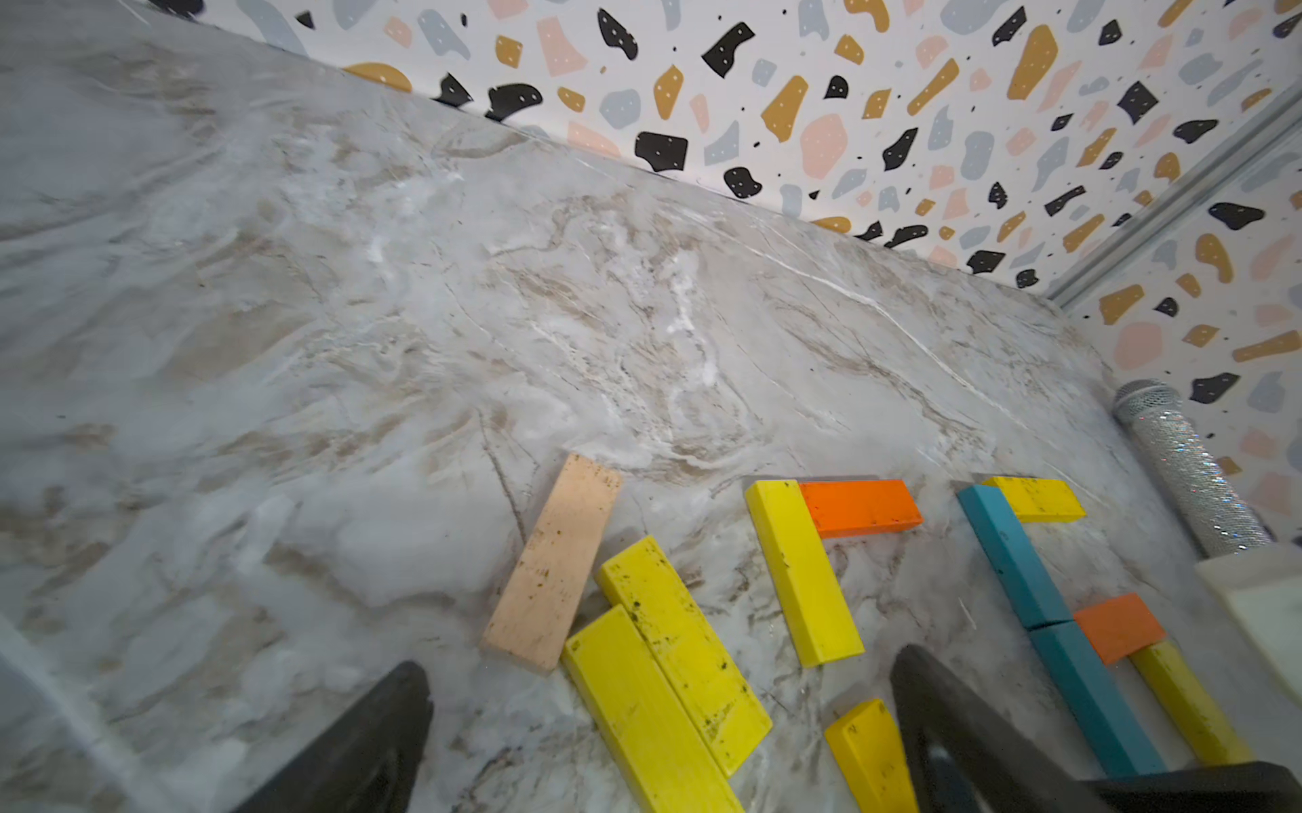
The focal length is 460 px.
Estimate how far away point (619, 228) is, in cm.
37.0
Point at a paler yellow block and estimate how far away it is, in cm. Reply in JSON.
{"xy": [639, 580], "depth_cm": 20.4}
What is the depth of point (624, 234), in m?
0.368
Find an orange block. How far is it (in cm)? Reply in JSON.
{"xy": [861, 506], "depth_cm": 27.5}
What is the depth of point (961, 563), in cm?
29.9
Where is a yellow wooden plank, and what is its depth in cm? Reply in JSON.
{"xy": [820, 622], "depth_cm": 22.0}
